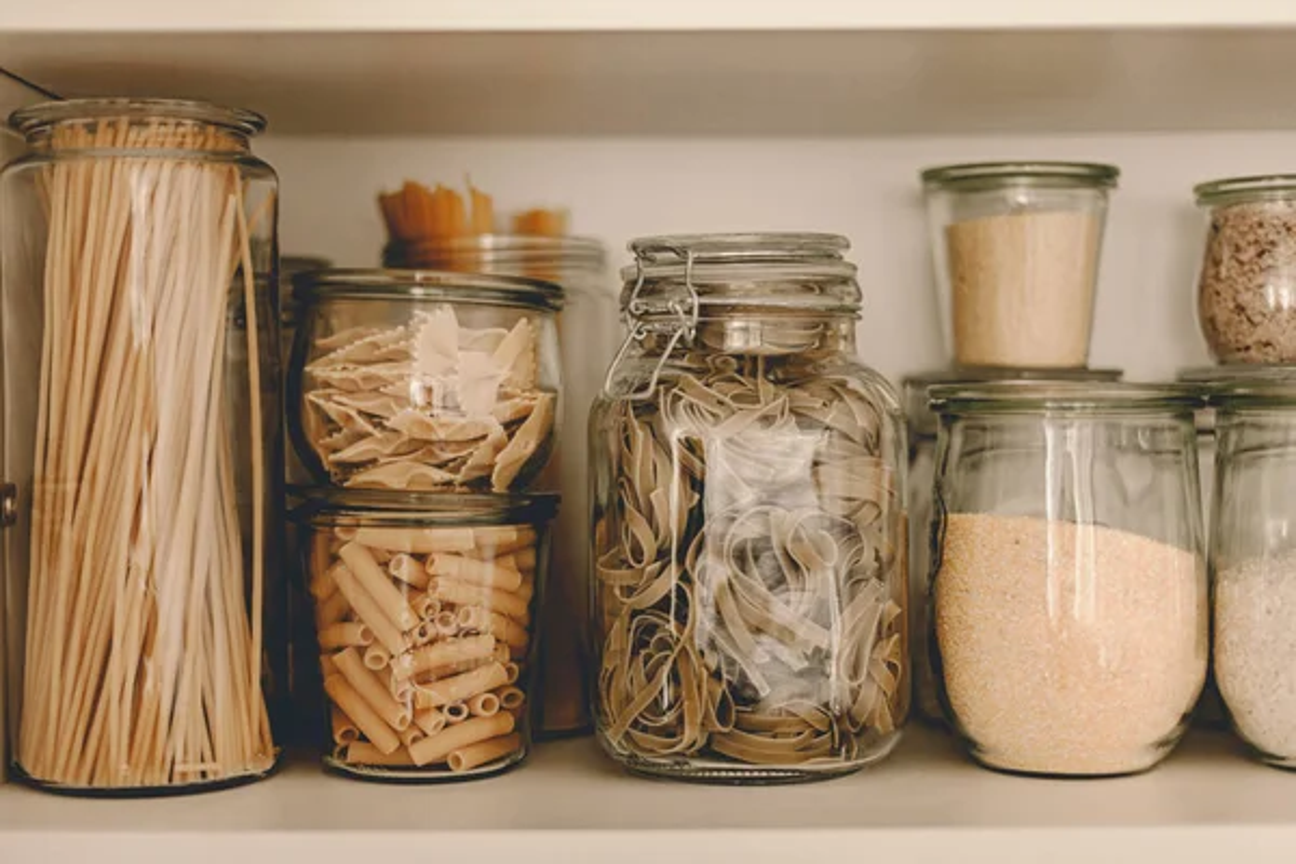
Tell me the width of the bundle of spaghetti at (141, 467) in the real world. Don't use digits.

Nine centimetres

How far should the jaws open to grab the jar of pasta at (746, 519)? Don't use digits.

Twelve centimetres

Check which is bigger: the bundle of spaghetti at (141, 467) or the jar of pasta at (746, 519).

The bundle of spaghetti

